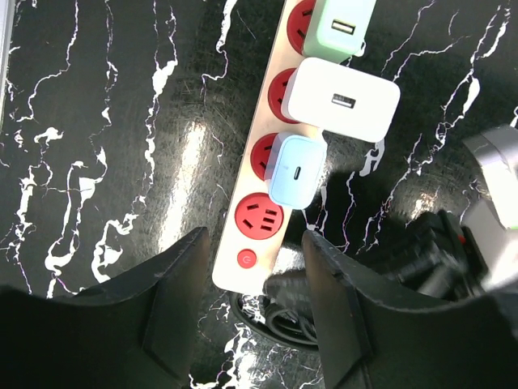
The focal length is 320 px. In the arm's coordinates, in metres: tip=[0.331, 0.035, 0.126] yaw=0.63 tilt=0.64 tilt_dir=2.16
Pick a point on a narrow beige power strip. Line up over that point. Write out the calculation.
Narrow beige power strip: at (240, 244)
Going straight down, the gripper lands at: (253, 198)
Error right in the image ≈ -0.008 m
Error up in the image ≈ -0.037 m
Image right, in the arm's axes = (cos(yaw), sin(yaw)) = (cos(0.63), sin(0.63)) = (0.808, 0.589)
Image up, in the arm's axes = (-sin(yaw), cos(yaw)) = (-0.589, 0.808)
Move = error right × image right + error up × image up = -0.008 × (0.808, 0.589) + (-0.037) × (-0.589, 0.808) = (0.015, -0.035) m
Goal = tip + move = (0.331, 0.035) + (0.015, -0.035) = (0.346, 0.000) m
Distance to move = √(0.015² + (-0.035)²) = 0.038 m
Already lined up (within 0.02 m)? 0.038 ≥ 0.02, so no
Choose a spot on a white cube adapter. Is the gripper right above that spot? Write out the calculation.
White cube adapter: at (344, 100)
Going straight down, the gripper lands at: (253, 198)
Error right in the image ≈ 0.046 m
Error up in the image ≈ 0.066 m
Image right, in the arm's axes = (cos(yaw), sin(yaw)) = (cos(0.63), sin(0.63)) = (0.808, 0.589)
Image up, in the arm's axes = (-sin(yaw), cos(yaw)) = (-0.589, 0.808)
Move = error right × image right + error up × image up = 0.046 × (0.808, 0.589) + 0.066 × (-0.589, 0.808) = (-0.002, 0.080) m
Goal = tip + move = (0.331, 0.035) + (-0.002, 0.080) = (0.329, 0.115) m
Distance to move = √((-0.002)² + 0.080²) = 0.080 m
Lined up (within 0.02 m)? 0.080 ≥ 0.02, so no
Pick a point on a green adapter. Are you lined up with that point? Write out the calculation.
Green adapter: at (344, 24)
Going straight down, the gripper lands at: (253, 198)
Error right in the image ≈ 0.046 m
Error up in the image ≈ 0.105 m
Image right, in the arm's axes = (cos(yaw), sin(yaw)) = (cos(0.63), sin(0.63)) = (0.808, 0.589)
Image up, in the arm's axes = (-sin(yaw), cos(yaw)) = (-0.589, 0.808)
Move = error right × image right + error up × image up = 0.046 × (0.808, 0.589) + 0.105 × (-0.589, 0.808) = (-0.025, 0.112) m
Goal = tip + move = (0.331, 0.035) + (-0.025, 0.112) = (0.306, 0.147) m
Distance to move = √((-0.025)² + 0.112²) = 0.115 m
Lined up (within 0.02 m)? 0.115 ≥ 0.02, so no
